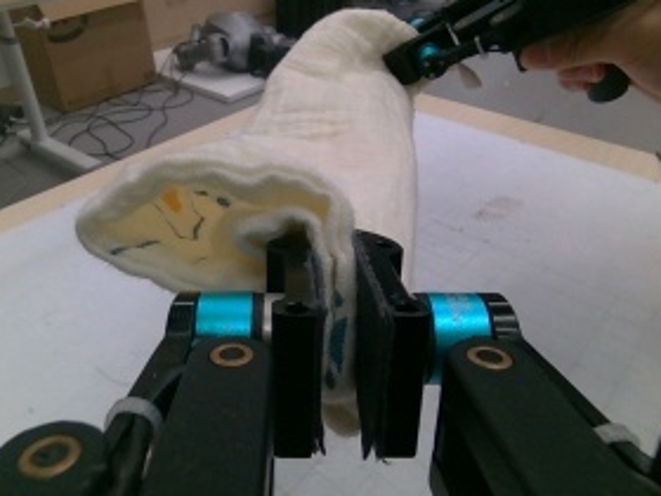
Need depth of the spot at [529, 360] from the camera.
7.3 cm
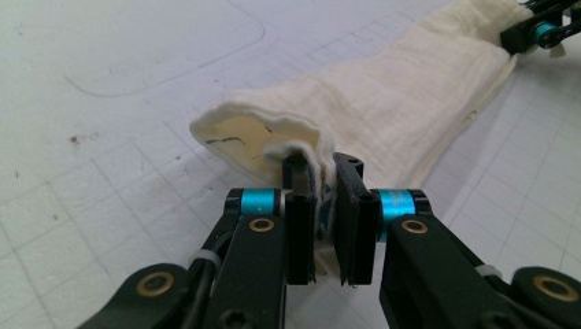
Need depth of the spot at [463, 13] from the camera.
24.4 cm
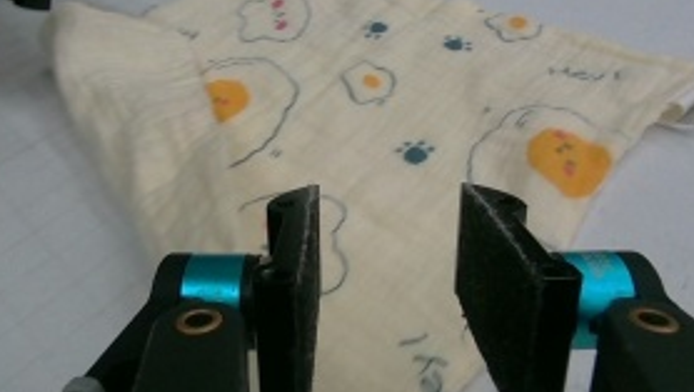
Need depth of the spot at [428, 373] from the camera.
16.8 cm
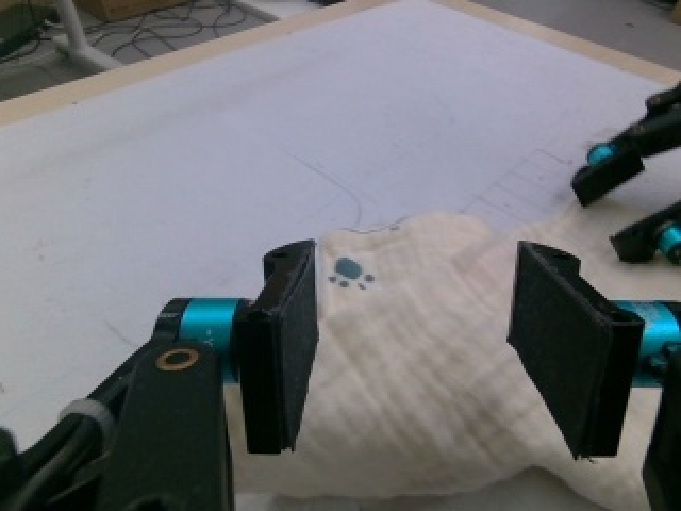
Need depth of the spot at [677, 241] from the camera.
21.8 cm
